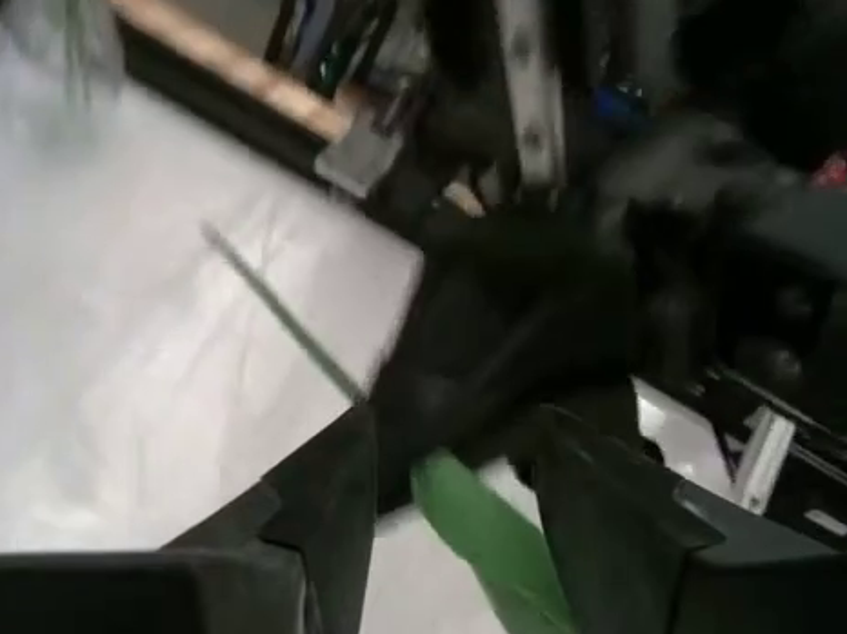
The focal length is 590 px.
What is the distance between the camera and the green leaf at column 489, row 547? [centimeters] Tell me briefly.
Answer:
Somewhere near 10.7 cm.
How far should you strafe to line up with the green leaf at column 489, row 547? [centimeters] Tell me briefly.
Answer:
0.6 cm to the right, more or less.
